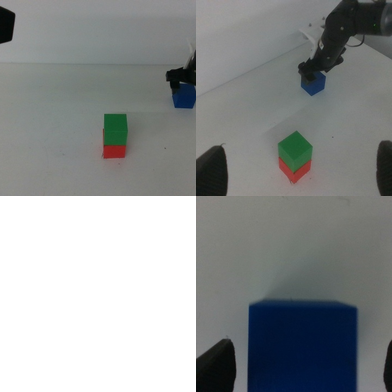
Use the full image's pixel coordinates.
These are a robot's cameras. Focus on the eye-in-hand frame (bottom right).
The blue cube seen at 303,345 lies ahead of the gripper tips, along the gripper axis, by 0.007 metres.
